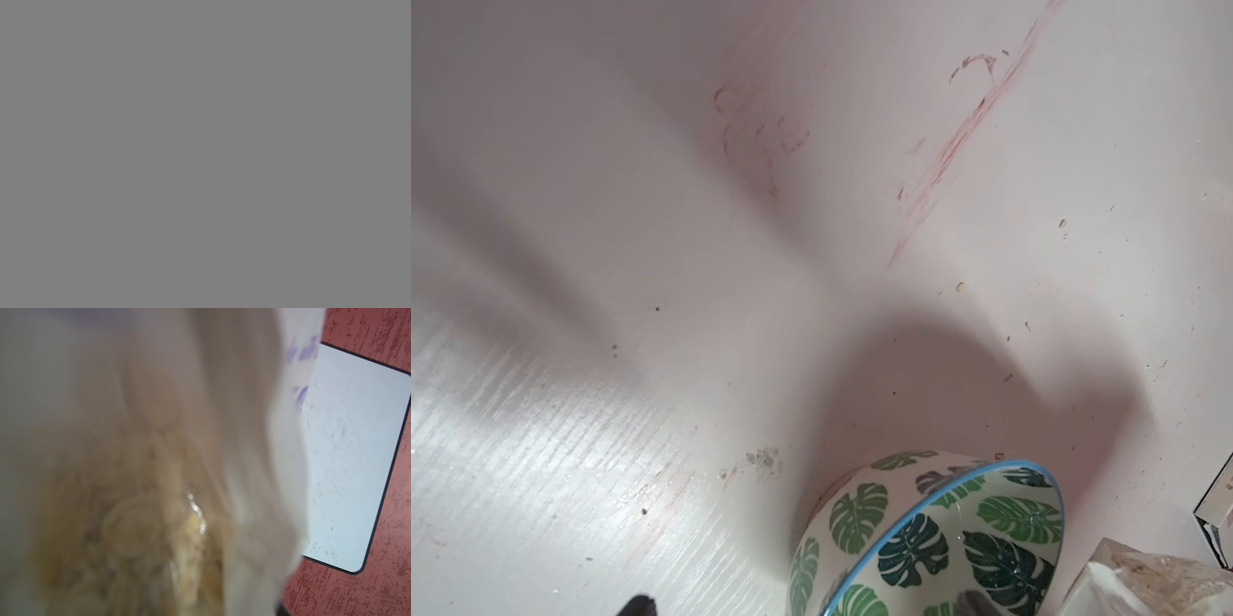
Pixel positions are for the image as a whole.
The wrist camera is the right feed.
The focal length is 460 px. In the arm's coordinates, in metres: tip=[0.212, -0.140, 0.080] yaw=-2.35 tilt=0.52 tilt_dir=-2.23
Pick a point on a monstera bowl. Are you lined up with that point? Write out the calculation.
Monstera bowl: at (924, 550)
Where the gripper would land: (700, 442)
Offset right in the picture ~ 0.094 m
Offset up in the picture ~ -0.078 m
Picture right, in the arm's axes = (cos(yaw), sin(yaw)) = (cos(-2.35), sin(-2.35)) = (-0.703, -0.711)
Picture up, in the arm's axes = (-sin(yaw), cos(yaw)) = (0.711, -0.703)
Move = offset right * picture right + offset up * picture up = 0.094 * (-0.703, -0.711) + (-0.078) * (0.711, -0.703) = (-0.122, -0.012) m
Goal = tip + move = (0.212, -0.140) + (-0.122, -0.012) = (0.090, -0.152) m
Distance to move = sqrt((-0.122)**2 + (-0.012)**2) = 0.123 m
Lined up (within 0.02 m)? 0.123 >= 0.02, so no
